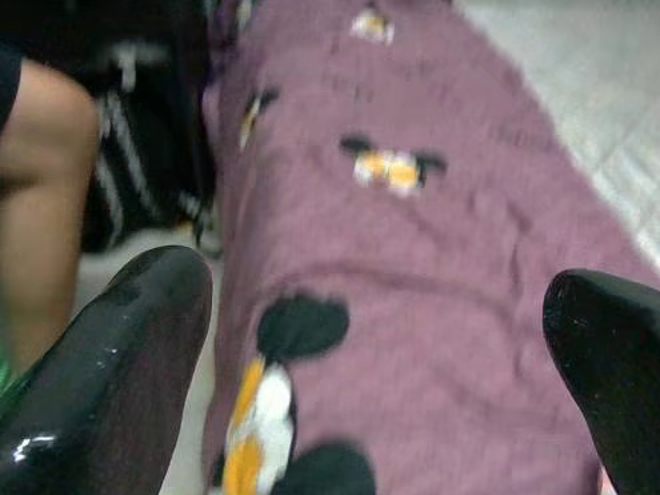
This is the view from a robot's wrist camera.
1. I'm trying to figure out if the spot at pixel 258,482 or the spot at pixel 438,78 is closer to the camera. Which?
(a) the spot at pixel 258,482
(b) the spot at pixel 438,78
a
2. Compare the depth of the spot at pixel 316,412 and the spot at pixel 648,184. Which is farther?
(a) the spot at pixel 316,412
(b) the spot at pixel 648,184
b
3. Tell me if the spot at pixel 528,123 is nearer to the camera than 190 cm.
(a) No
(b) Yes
b
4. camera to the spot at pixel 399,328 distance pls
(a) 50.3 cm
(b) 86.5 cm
a
